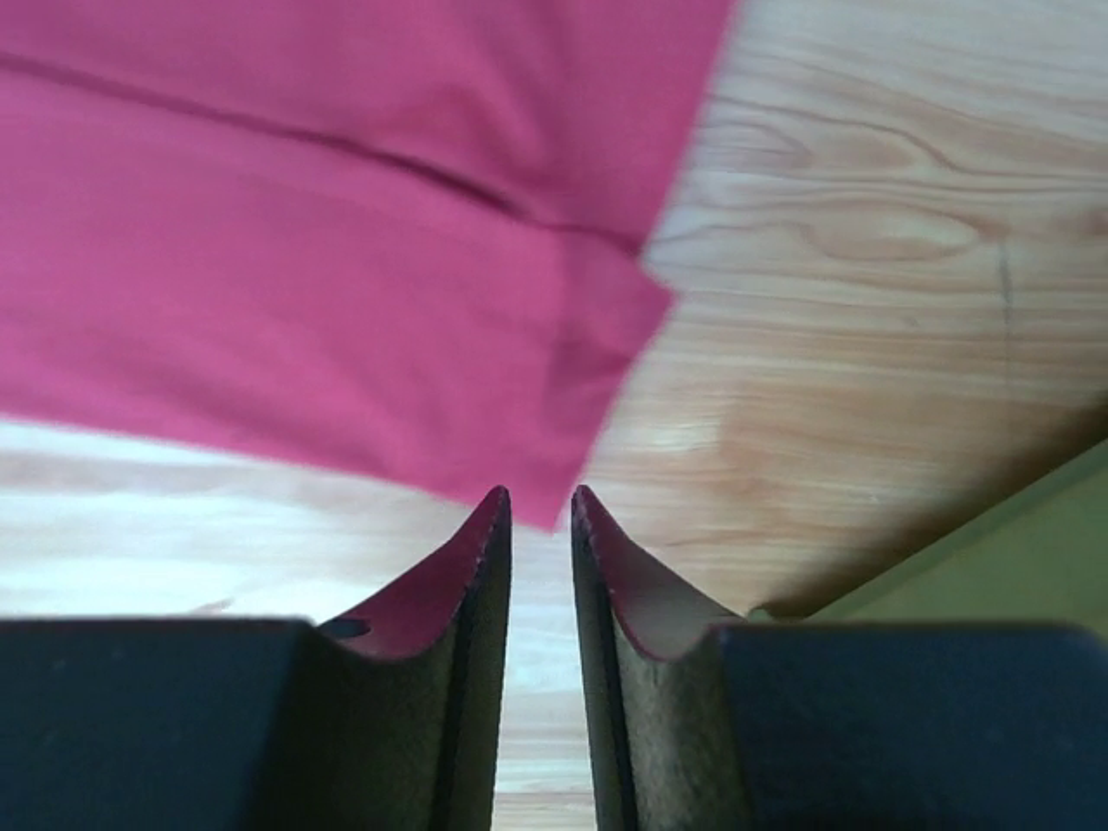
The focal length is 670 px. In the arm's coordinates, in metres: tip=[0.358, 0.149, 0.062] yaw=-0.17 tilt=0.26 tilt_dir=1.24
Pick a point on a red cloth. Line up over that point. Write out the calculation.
Red cloth: pixel (314, 232)
Spot straight below the gripper: (535, 391)
Gap right in the picture ≈ -0.051 m
Gap up in the picture ≈ 0.048 m
Picture right, in the arm's axes = (cos(yaw), sin(yaw)) = (cos(-0.17), sin(-0.17)) = (0.986, -0.169)
Picture up, in the arm's axes = (-sin(yaw), cos(yaw)) = (0.169, 0.986)
Move = gap right × picture right + gap up × picture up = -0.051 × (0.986, -0.169) + 0.048 × (0.169, 0.986) = (-0.042, 0.056) m
New position = tip + move = (0.358, 0.149) + (-0.042, 0.056) = (0.316, 0.205) m
Length of the move = √((-0.042)² + 0.056²) = 0.070 m
Lined up to begin with (within 0.02 m)? 0.070 ≥ 0.02, so no
